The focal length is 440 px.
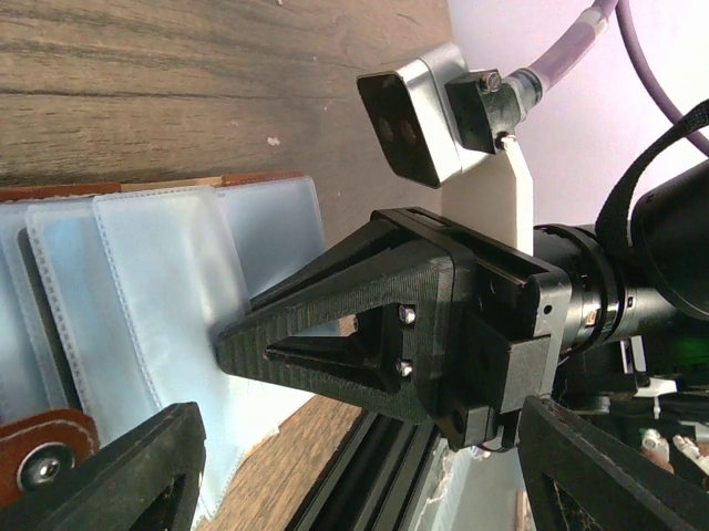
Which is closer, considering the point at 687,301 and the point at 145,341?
the point at 145,341

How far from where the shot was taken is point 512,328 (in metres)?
0.136

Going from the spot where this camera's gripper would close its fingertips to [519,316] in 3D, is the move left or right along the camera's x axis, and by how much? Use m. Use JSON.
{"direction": "right", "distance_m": 0.049}

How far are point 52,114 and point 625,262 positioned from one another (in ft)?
0.665

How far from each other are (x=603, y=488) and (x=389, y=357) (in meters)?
0.094

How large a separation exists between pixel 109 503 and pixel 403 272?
96 millimetres

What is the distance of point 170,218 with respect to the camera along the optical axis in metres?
0.130

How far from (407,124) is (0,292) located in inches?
4.65

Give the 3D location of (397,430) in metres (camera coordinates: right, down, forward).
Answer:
(0.026, 0.109, 0.293)

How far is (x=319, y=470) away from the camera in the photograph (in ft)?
0.691

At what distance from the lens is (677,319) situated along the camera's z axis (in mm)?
192

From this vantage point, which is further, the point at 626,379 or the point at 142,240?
the point at 626,379

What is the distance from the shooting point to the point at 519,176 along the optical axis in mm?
143

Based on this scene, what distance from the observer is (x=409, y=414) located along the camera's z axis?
0.511 ft

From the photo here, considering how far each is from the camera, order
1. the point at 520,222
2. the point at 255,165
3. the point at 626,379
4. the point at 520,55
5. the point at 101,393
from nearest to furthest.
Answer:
1. the point at 101,393
2. the point at 520,222
3. the point at 255,165
4. the point at 626,379
5. the point at 520,55

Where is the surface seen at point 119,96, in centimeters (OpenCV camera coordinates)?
(-7.4, -5.4, 13.3)

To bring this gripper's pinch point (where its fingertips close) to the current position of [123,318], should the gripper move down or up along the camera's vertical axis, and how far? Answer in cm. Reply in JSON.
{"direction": "up", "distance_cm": 2.2}

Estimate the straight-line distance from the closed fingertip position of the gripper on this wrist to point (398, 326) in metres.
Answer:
0.056

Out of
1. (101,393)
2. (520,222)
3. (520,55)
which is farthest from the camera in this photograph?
(520,55)

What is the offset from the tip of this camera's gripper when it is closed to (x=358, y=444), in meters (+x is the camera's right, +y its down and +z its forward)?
(-0.001, 0.066, 0.153)

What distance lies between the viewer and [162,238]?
0.418 ft

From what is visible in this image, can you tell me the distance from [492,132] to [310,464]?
165mm

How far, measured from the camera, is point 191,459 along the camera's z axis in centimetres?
9.2

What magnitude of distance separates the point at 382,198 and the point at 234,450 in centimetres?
20.8

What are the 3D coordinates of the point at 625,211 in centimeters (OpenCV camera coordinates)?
(10.2, -2.2, 16.5)

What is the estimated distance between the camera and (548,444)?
8.2cm

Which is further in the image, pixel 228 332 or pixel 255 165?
pixel 255 165
